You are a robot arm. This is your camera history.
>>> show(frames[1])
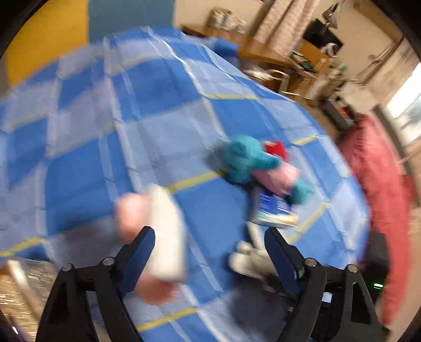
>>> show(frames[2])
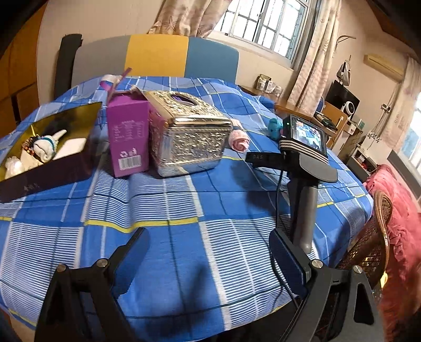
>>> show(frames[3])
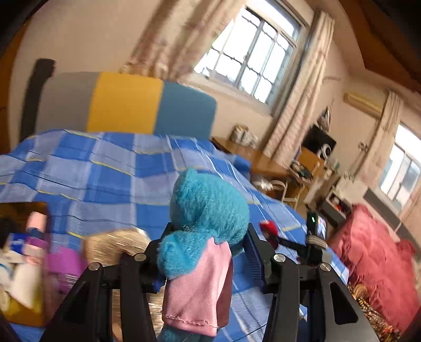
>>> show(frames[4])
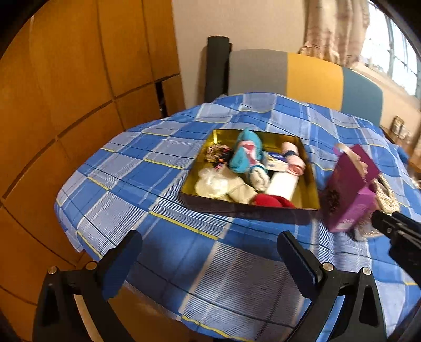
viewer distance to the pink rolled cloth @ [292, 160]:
0.353 m
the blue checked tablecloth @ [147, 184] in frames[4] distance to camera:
0.416 m
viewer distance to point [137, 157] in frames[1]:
0.222 m
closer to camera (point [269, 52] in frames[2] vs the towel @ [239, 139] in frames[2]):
the towel @ [239, 139] in frames[2]
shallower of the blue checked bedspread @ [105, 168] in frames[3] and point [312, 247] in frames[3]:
point [312, 247] in frames[3]
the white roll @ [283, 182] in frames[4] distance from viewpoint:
0.343 m
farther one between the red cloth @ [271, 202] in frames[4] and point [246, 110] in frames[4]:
point [246, 110] in frames[4]
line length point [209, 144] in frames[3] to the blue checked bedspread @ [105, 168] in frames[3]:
0.684 m
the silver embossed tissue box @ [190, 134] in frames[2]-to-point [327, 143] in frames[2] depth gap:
1.540 m
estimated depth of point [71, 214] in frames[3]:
0.287 m
